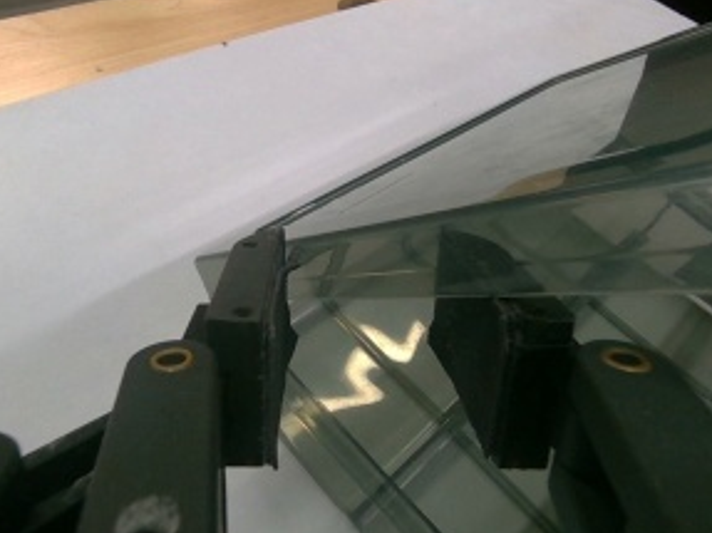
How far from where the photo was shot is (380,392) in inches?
7.28

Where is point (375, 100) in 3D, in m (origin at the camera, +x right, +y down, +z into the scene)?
(0.010, -0.091, 0.297)

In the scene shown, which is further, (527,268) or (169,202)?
(169,202)

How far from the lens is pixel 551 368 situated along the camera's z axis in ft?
0.273

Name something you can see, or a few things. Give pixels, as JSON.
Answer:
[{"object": "lid", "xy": [586, 157]}]

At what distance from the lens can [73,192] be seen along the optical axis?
20.5 centimetres

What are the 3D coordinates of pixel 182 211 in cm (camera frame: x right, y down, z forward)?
(-7.1, -2.2, 21.3)

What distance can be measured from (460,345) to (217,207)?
0.145 metres

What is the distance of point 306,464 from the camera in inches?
6.40

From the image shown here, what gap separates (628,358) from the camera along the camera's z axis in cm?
7.9

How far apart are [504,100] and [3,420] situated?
30.1cm

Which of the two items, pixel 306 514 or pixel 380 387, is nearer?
pixel 306 514

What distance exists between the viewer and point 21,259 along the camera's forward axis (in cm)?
18.1

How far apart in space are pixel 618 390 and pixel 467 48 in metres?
0.330

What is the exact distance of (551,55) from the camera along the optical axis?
0.382 meters

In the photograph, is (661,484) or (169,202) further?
(169,202)

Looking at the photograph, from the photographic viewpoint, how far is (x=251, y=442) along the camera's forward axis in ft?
0.270

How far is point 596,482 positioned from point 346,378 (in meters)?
0.116
